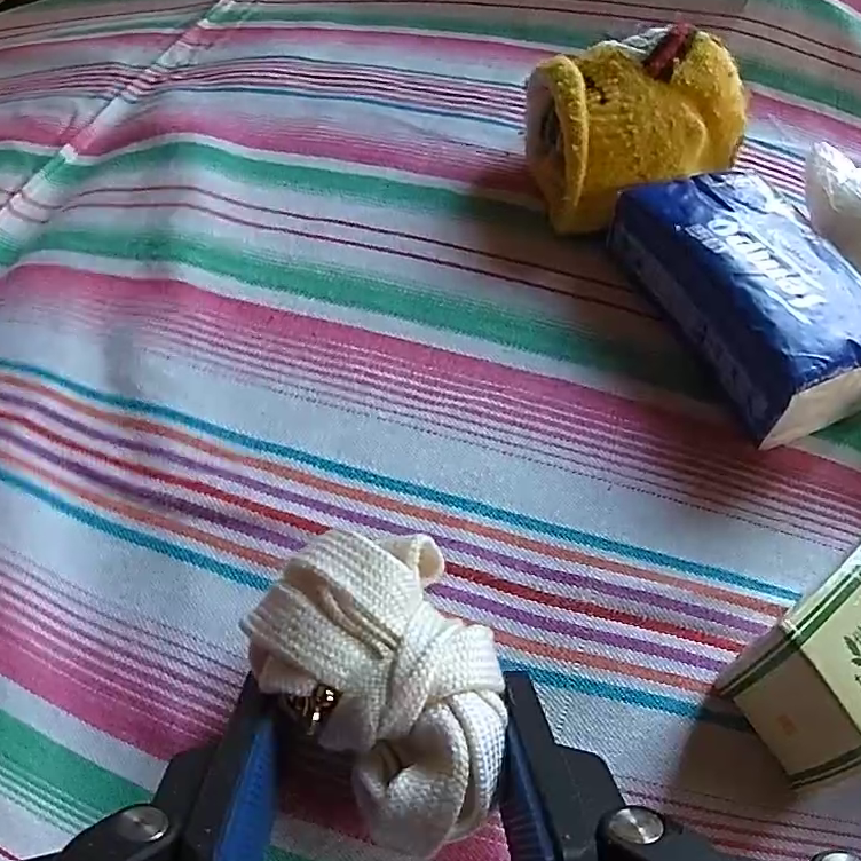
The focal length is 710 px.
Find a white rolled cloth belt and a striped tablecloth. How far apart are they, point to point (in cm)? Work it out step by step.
White rolled cloth belt: pixel (377, 679), depth: about 10.5 cm
Striped tablecloth: pixel (159, 347), depth: about 17.5 cm
Gap in the image plane: about 9.0 cm
Depth gap = 17.5 - 10.5 = 7.0 cm
Straight-line distance = sqrt(gap in the image plane^2 + depth gap^2) = sqrt(9.0^2 + 7.0^2) = 11.4 cm
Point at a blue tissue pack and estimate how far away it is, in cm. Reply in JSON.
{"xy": [761, 301], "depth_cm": 14.3}
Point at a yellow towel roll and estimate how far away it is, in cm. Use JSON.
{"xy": [631, 125], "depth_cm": 16.7}
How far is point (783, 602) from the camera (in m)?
0.135
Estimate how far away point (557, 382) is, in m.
0.166
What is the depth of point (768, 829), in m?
0.112
